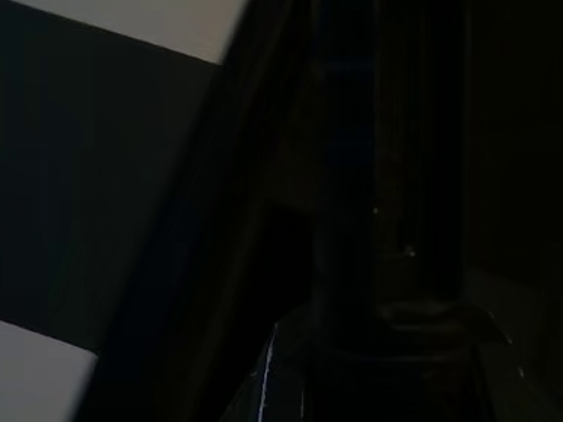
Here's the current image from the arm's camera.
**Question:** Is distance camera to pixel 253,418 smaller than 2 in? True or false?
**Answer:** false

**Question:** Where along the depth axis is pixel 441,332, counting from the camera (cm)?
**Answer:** approximately 7.5 cm

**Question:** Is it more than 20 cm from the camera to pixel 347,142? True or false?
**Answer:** false

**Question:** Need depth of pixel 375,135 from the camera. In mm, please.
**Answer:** approximately 70 mm

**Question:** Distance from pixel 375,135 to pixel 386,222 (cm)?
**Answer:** approximately 1.4 cm

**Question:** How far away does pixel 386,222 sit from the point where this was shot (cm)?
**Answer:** approximately 7.9 cm

